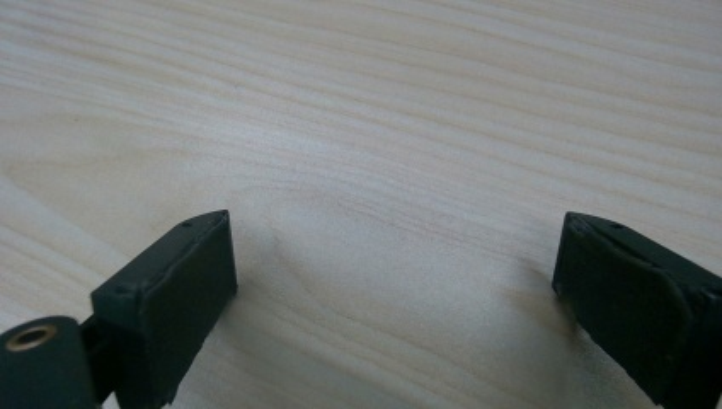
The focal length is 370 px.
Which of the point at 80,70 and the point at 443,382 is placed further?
the point at 80,70

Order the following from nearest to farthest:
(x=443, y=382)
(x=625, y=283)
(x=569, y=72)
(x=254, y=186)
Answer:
(x=625, y=283) → (x=443, y=382) → (x=254, y=186) → (x=569, y=72)

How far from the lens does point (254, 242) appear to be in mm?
105

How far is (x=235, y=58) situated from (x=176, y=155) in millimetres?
48

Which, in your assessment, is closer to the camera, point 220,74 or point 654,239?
point 654,239

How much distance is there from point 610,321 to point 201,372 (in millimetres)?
90

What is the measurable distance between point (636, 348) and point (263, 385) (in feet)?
0.254

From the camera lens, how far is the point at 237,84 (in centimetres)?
13.6

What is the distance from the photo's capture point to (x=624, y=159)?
0.118 m

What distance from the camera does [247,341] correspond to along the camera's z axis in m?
0.092

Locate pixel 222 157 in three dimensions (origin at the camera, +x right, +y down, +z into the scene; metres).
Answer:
(-0.045, -0.015, 0.120)

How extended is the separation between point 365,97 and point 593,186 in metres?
0.079

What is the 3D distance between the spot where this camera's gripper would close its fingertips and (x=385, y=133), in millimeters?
32

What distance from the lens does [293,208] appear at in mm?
110

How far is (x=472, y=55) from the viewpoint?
14.2 centimetres

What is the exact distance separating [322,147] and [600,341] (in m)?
0.090

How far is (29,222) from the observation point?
0.109m

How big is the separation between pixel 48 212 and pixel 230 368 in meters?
0.076

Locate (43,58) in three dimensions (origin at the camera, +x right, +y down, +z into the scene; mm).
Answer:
(-124, -57, 144)

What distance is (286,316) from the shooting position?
95mm

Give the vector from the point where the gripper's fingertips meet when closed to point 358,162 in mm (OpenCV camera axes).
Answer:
(-9, -20, 6)

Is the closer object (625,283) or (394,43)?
(625,283)

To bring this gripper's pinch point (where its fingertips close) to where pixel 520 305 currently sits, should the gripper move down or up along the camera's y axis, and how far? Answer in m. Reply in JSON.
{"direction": "down", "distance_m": 0.020}

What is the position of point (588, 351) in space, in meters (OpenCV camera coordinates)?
(0.056, 0.036, 0.090)

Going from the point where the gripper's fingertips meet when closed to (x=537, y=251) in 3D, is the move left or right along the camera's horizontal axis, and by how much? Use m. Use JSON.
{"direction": "right", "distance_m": 0.041}

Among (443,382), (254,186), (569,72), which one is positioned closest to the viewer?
(443,382)

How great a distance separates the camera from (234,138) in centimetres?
12.3
